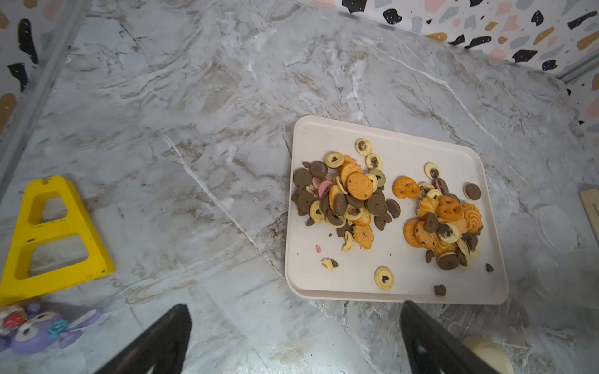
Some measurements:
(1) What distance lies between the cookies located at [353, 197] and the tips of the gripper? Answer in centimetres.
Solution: Approximately 24.4 cm
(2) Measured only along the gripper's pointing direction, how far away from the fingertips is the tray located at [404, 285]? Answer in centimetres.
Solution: Approximately 16.7 cm
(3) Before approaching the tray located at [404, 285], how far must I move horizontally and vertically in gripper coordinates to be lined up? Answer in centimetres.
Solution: Right 16.7 cm, down 17.3 cm
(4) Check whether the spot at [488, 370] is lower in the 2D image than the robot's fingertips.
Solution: Yes
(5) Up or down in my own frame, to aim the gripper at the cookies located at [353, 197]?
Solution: Down
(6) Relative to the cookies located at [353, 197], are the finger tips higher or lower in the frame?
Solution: Lower
